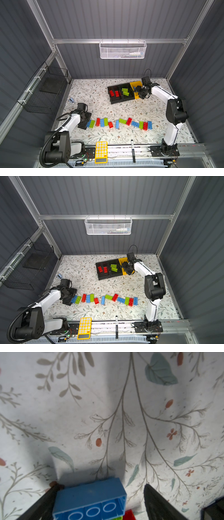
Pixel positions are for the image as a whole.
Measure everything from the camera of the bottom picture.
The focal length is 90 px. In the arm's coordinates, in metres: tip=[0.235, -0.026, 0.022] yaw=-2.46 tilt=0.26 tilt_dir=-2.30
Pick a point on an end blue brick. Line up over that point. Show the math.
End blue brick: pixel (90, 497)
Spot straight below the gripper: (100, 488)
Error right in the image ≈ -0.012 m
Error up in the image ≈ 0.006 m (as if seen from straight overhead; perspective puts the point's pixel below the landing spot)
Image right, in the arm's axes = (cos(yaw), sin(yaw)) = (cos(-2.46), sin(-2.46)) = (-0.777, -0.630)
Image up, in the arm's axes = (-sin(yaw), cos(yaw)) = (0.630, -0.777)
Move = error right · image right + error up · image up = -0.012 · (-0.777, -0.630) + 0.006 · (0.630, -0.777) = (0.013, 0.003) m
Goal = tip + move = (0.235, -0.026) + (0.013, 0.003) = (0.248, -0.023) m
Distance to move = √(0.013² + 0.003²) = 0.013 m
Lined up already (within 0.02 m)? 0.013 < 0.02, so yes
